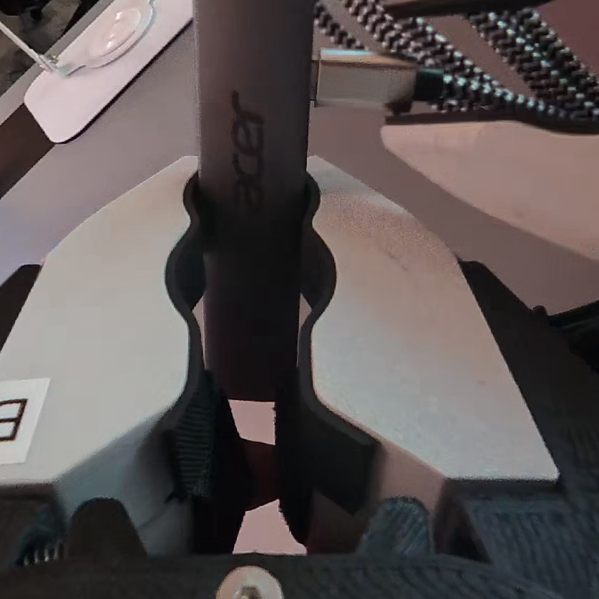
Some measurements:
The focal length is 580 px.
Tell me the distance from the camera to the point at (x=56, y=140). Reply in plain English. From where the picture was taken, the point at (x=56, y=140) is about 47.4 cm away.
Find the distance between the point at (x=341, y=590) and the point at (x=56, y=140). Reply in plain English. The estimated distance from the point at (x=56, y=140) to the point at (x=341, y=590) is 50.1 cm.
I wonder if the point at (x=178, y=408) is further away from the camera than the point at (x=367, y=245). No.
Need depth of the point at (x=85, y=159) from the camera. Reply in plain English. The point at (x=85, y=159) is at a depth of 44.4 cm.
please estimate depth for the point at (x=23, y=419)
Reply in plain English. The point at (x=23, y=419) lies at roughly 7.0 cm from the camera.
Could you estimate how far the point at (x=341, y=590) is from the camera? Reply in plain English. Looking through the camera, the point at (x=341, y=590) is about 5.5 cm away.
